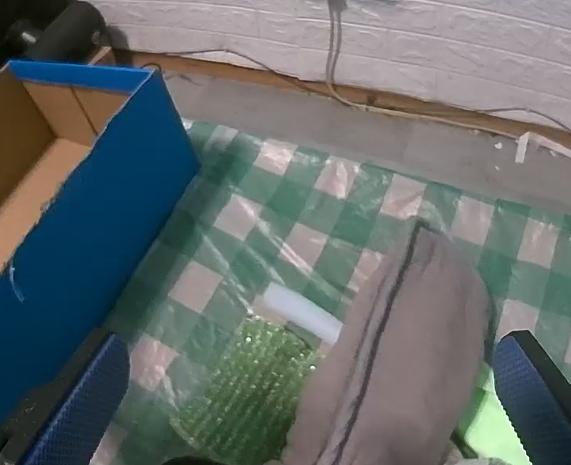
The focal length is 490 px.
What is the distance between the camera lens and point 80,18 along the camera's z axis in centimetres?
101.8

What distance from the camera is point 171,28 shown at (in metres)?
1.075

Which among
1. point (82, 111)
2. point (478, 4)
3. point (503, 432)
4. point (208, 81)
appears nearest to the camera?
point (503, 432)

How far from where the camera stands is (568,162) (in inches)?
33.71

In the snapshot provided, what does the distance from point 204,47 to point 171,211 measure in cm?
80.6

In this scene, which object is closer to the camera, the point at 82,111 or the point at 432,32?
the point at 82,111

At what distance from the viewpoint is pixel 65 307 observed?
1.032 ft

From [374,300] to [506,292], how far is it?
0.132 metres

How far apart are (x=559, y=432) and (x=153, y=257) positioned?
1.139 feet

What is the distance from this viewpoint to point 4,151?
1.535 ft

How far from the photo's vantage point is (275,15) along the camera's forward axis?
0.936m

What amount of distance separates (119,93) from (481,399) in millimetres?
371

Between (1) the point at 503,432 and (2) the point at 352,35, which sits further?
(2) the point at 352,35

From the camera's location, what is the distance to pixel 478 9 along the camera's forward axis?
0.736 m

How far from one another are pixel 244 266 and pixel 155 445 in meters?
0.155

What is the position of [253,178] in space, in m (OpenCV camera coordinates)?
(-0.028, -0.047, 0.423)

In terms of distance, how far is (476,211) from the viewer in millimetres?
374

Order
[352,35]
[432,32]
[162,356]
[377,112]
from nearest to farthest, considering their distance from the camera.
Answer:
[162,356], [432,32], [352,35], [377,112]

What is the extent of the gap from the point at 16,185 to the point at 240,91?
703 mm

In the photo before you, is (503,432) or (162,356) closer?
(503,432)

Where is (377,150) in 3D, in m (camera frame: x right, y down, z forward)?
(0.183, -0.162, 0.951)

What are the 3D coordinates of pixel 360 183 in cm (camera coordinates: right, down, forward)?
(6.3, -4.1, 40.6)

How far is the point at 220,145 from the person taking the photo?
0.442m
